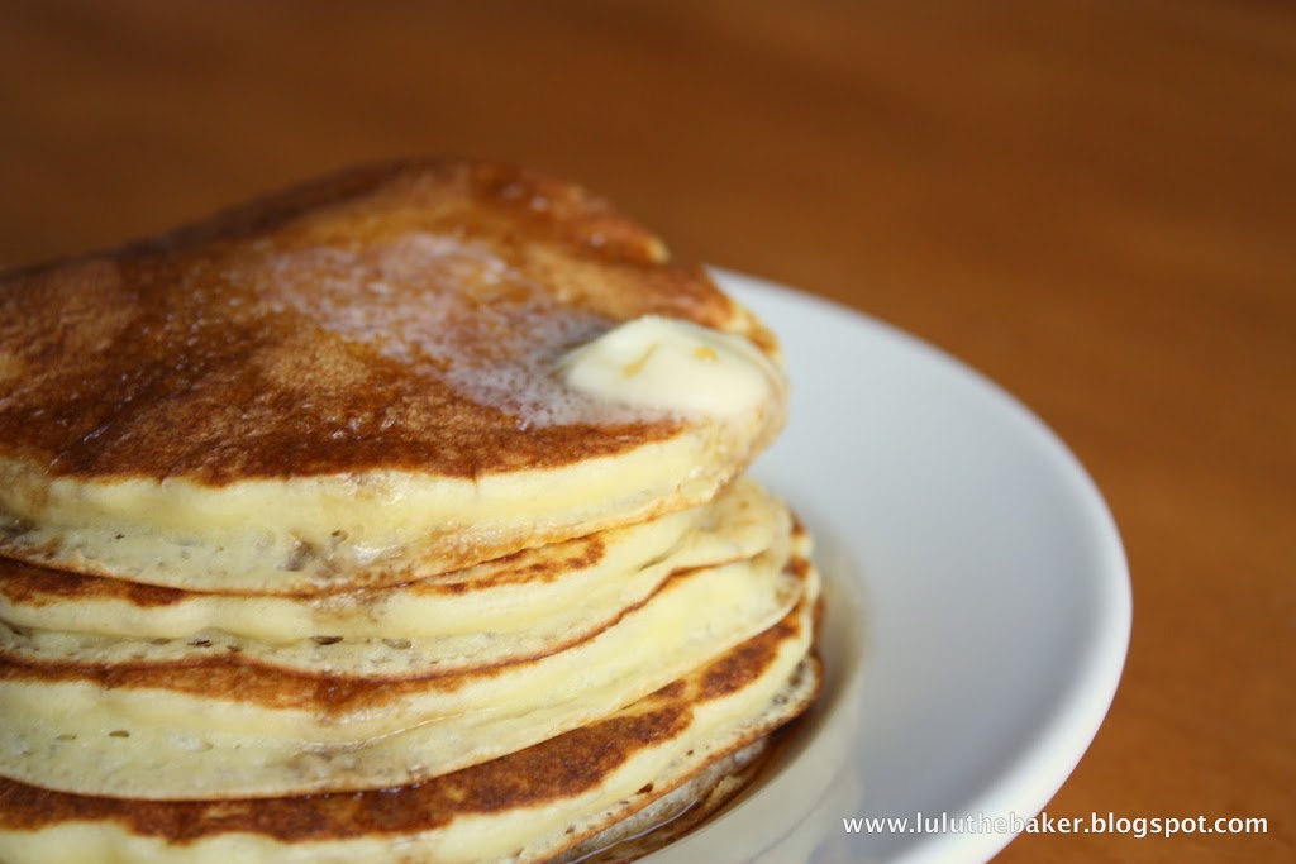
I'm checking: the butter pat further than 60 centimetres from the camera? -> No.
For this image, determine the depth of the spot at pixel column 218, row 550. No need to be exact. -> I'd say 24 centimetres.
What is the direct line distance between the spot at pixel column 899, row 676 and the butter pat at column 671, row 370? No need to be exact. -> I get 5 centimetres.
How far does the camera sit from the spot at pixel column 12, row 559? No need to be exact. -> About 24 centimetres from the camera.
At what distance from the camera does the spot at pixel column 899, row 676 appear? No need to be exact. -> It's 28 centimetres away.
